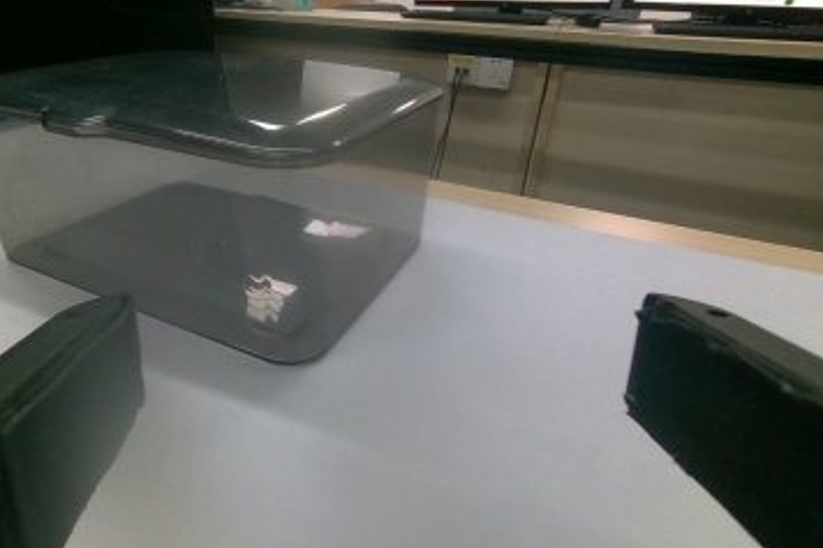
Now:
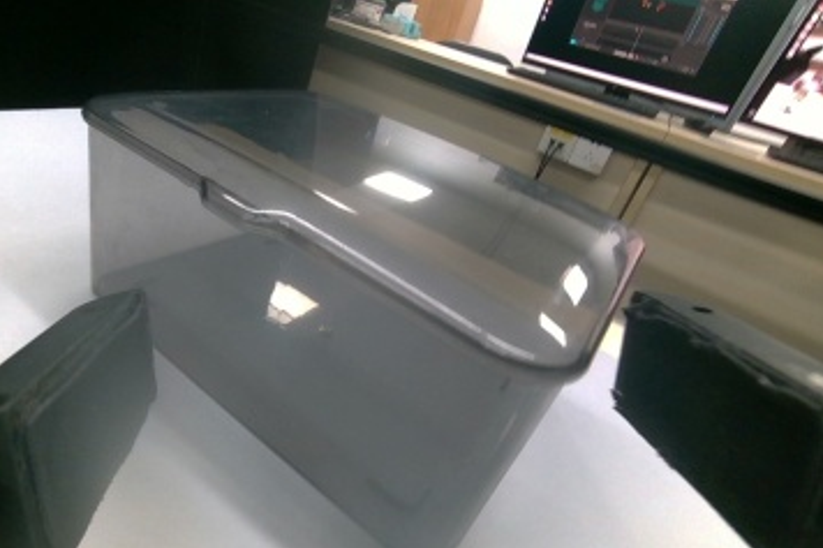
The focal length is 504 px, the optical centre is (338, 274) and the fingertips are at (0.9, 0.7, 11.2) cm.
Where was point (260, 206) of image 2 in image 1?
[85, 116]
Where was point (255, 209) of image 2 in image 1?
[81, 120]
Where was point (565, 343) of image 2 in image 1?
[320, 136]
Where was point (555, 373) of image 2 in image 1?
[311, 158]
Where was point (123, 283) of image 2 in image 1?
[38, 248]
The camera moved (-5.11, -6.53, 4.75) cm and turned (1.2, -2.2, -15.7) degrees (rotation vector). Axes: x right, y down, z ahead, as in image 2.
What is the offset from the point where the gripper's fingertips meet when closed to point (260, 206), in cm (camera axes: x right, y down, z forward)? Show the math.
Same point in image 1: (85, 116)
Lens distortion: small
Corrected for the turn = (85, 116) rotated by (-1.2, 2.2, 15.7) degrees = (159, 72)
Shift in y = 72 - 206 = -134 px
Pixels from centre = 72 - 274 = -202 px
Depth = (focal length * move down - pixels from centre * move ahead) / shift = (504 * (-6.53) - (-202) * 4.75) / (-134) = (-3291.12 - (-959.5)) / (-134) = -2331.62 / (-134) = 17.4 cm
Right of the camera = (x - centre x) * depth / focal length = (260 - 338) * 17.4 / 504 = -2.7 cm
Down from the camera = (y - centre y) * depth / focal length = (206 - 274) * 17.4 / 504 = -2.3 cm
Offset = (right, down, depth) - fingertips = (-2.7, -2.3, 17.4) - (0.9, 0.7, 11.2) = (-3.6, -3.0, 6.2) cm
Between the fingers? no
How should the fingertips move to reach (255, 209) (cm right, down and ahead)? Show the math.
Same point in image 1: (81, 120)
Lens distortion: small
Corrected for the turn = (81, 120) rotated by (-1.2, 2.2, 15.7) degrees = (155, 74)
Shift in y = 74 - 209 = -135 px
Pixels from centre = 74 - 274 = -200 px
Depth = (focal length * move down - pixels from centre * move ahead) / shift = (504 * (-6.53) - (-200) * 4.75) / (-135) = (-3291.12 - (-950)) / (-135) = -2341.12 / (-135) = 17.3 cm
Right of the camera = (x - centre x) * depth / focal length = (255 - 338) * 17.3 / 504 = -2.8 cm
Down from the camera = (y - centre y) * depth / focal length = (209 - 274) * 17.3 / 504 = -2.2 cm
Offset = (right, down, depth) - fingertips = (-2.8, -2.2, 17.3) - (0.9, 0.7, 11.2) = (-3.7, -2.9, 6.1) cm
Between the fingers? no
